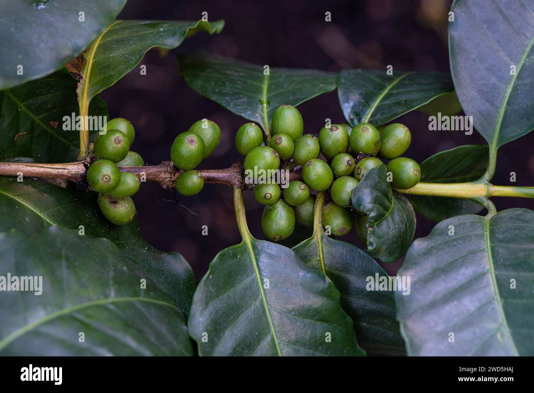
Which is closer to where the photo was taken from, the leaf midrib at (496, 287) or the plant stem at (448, 190)? Reply in plain English.
Answer:
That would be the leaf midrib.
Please estimate how far the cluster of green coffee cherries at (318, 172) lies from the plant stem at (448, 190). Measure in mm. Reply in plain English.
Answer:
57 mm
From where this photo was taken, how far away is the green coffee cherry at (278, 220) (mm)? Reply in plain English.
Answer:
Maybe 282 mm.
How far back from the lens is the cluster of green coffee cherries at (318, 172) (mm)? Reply in plain English.
Answer:
Close to 276 mm.
I'd like the distance from the camera to point (510, 28). Measure in mm. Reply in plain English.
Answer:
Close to 297 mm.
Camera distance of the dark green leaf at (268, 306) (mm)? Reply in plain English.
Answer:
Maybe 268 mm.
